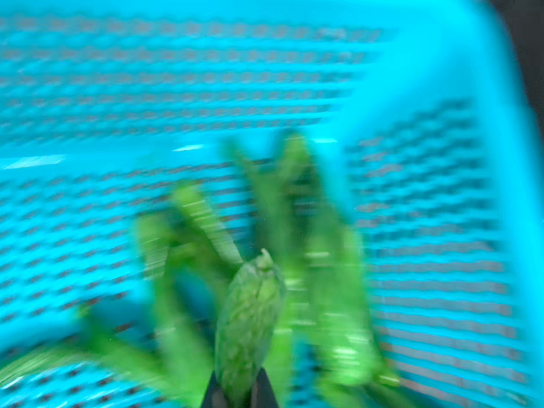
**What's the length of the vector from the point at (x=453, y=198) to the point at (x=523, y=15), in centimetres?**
12.2 centimetres.

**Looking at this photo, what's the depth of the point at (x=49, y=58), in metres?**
0.119 metres.

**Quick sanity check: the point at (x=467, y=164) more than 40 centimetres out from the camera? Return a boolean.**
False

